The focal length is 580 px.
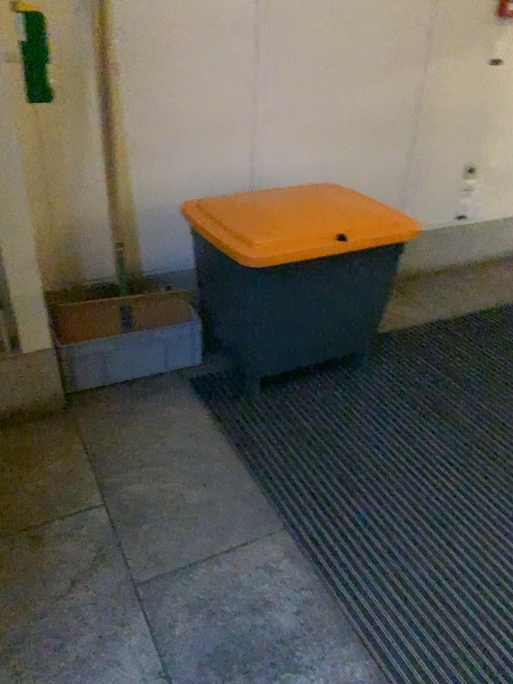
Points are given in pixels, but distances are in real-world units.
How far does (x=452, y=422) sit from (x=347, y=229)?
34.4 inches

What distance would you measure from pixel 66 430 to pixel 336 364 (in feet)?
3.83

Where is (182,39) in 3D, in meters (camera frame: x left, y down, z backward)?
(0.29, -1.18, -2.27)

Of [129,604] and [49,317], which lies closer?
[129,604]

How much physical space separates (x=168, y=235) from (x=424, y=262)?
1.64 meters

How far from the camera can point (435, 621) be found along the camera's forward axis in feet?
5.19

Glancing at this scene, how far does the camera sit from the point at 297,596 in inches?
64.3

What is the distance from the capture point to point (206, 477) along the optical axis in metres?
2.02

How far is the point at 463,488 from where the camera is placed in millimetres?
2022

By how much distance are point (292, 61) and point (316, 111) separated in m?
0.26

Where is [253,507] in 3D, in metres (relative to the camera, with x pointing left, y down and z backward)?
(0.01, 0.54, -1.91)

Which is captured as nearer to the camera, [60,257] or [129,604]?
[129,604]

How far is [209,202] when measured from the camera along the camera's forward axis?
2436 millimetres

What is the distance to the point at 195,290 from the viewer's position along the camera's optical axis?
2.65 metres

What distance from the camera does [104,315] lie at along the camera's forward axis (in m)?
2.42

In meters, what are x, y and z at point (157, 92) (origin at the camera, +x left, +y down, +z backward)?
(0.40, -1.00, -2.33)

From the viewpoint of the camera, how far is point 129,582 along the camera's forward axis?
64.7 inches

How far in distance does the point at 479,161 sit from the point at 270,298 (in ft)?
6.02

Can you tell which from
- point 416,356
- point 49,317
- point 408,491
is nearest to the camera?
point 408,491

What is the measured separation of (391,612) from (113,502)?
912mm

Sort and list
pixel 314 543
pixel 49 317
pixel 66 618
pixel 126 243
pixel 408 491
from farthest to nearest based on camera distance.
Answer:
pixel 126 243 > pixel 49 317 > pixel 408 491 > pixel 314 543 > pixel 66 618

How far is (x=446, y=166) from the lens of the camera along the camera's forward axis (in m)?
3.17

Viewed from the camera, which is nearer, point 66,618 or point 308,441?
point 66,618
